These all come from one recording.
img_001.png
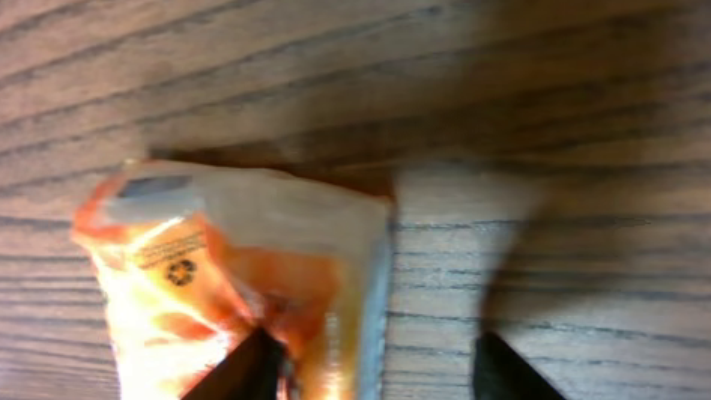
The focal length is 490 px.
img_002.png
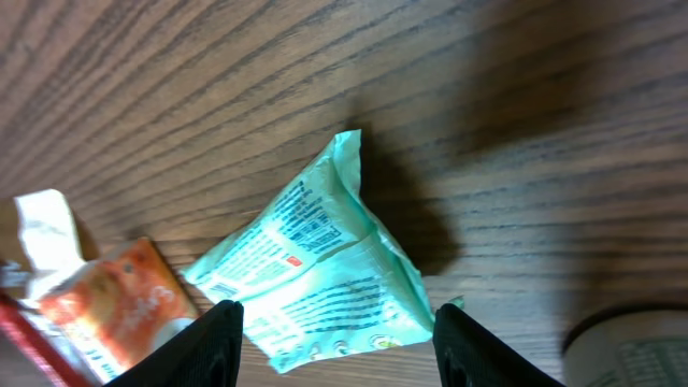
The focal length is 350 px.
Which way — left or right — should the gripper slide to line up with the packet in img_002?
left
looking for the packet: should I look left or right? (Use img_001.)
left
